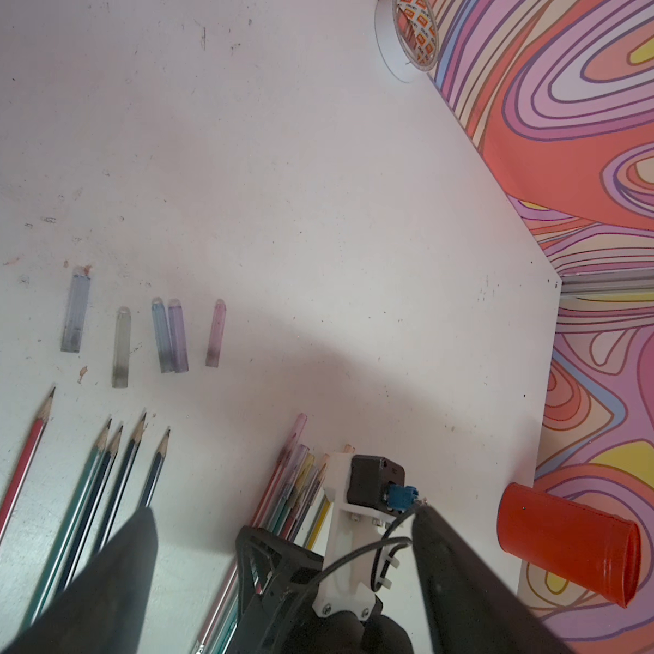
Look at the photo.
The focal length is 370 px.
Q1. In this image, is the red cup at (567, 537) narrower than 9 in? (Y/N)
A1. Y

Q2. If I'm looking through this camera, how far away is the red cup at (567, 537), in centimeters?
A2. That's 51.5 cm.

